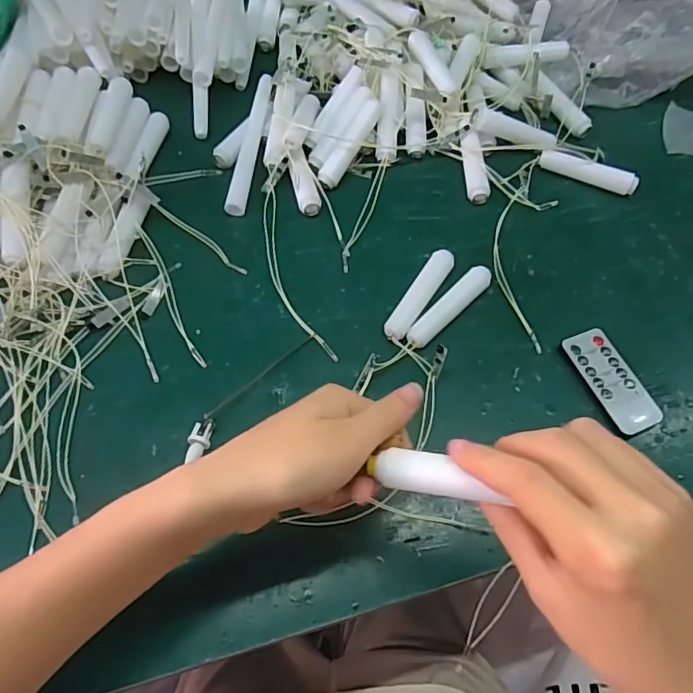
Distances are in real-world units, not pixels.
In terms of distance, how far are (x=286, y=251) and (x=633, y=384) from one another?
293 millimetres

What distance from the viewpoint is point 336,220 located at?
1.509ft

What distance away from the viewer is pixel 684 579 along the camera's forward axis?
188 millimetres

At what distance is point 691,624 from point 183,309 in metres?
0.367

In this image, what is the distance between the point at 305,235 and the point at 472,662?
1.499 ft

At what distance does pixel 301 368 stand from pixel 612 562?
260 millimetres

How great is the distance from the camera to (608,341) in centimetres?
40.8

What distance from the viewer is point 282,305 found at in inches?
16.65

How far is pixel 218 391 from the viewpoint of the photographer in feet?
1.265

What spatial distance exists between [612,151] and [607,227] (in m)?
0.106

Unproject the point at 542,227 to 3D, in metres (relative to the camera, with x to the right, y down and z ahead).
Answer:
(0.177, -0.107, 0.474)

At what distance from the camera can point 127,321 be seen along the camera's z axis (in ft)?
1.320

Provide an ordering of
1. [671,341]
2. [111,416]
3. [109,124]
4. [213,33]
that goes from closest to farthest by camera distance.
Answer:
1. [111,416]
2. [671,341]
3. [109,124]
4. [213,33]

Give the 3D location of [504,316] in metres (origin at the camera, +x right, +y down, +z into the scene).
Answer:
(0.127, -0.024, 0.423)

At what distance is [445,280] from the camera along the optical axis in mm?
424

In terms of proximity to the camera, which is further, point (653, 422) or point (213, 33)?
point (213, 33)

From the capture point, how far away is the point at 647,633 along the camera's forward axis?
17.8 centimetres

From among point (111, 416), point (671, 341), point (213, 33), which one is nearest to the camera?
point (111, 416)

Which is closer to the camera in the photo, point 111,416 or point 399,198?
point 111,416

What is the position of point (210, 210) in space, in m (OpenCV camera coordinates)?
(-0.119, -0.120, 0.468)

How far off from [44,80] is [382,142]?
0.304 meters

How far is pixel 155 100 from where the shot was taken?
52.3 cm

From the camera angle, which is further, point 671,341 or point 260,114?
point 260,114
